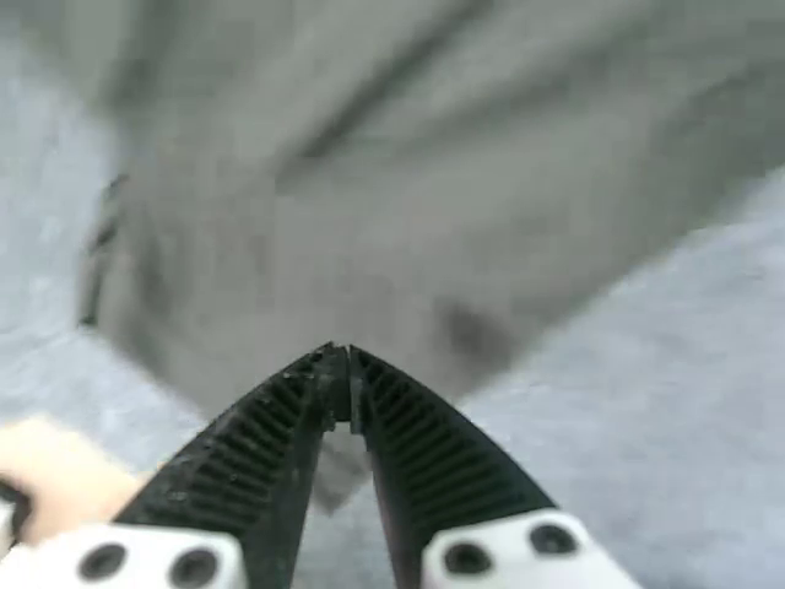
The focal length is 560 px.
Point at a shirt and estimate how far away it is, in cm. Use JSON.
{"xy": [405, 183], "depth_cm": 17.0}
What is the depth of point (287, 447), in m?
0.096
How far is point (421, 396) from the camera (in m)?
0.112
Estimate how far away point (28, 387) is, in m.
0.186
